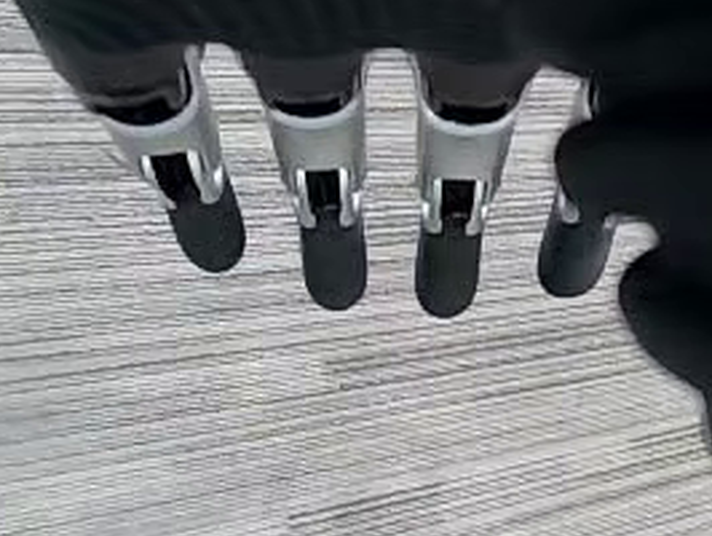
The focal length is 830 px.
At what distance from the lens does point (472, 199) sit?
6.62 inches

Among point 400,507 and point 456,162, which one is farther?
point 400,507

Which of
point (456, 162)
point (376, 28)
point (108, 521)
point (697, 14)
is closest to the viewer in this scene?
point (697, 14)

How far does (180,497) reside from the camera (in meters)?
0.588

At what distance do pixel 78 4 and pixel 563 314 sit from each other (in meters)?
0.709

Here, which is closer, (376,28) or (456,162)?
(376,28)

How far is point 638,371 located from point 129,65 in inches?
29.17

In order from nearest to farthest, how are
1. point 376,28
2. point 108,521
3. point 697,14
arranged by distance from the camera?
point 697,14, point 376,28, point 108,521

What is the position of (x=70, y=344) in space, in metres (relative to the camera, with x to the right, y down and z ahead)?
(-0.200, 0.056, 0.604)

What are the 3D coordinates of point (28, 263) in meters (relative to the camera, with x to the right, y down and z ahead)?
(-0.230, 0.000, 0.616)

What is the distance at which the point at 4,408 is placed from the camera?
0.573 metres

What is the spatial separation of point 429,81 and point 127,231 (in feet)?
1.812

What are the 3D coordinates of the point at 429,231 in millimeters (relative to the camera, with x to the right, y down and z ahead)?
(16, -7, 181)

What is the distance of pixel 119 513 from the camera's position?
1.871 ft

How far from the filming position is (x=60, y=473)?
22.40 inches

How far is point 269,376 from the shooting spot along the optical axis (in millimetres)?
644

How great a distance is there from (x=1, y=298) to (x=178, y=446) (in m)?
0.155

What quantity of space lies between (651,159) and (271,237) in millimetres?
627

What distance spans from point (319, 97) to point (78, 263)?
52.7 cm

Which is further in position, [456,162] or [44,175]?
[44,175]

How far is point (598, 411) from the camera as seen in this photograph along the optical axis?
2.441ft

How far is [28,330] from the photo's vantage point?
598 millimetres

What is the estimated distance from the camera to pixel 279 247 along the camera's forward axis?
27.02 inches
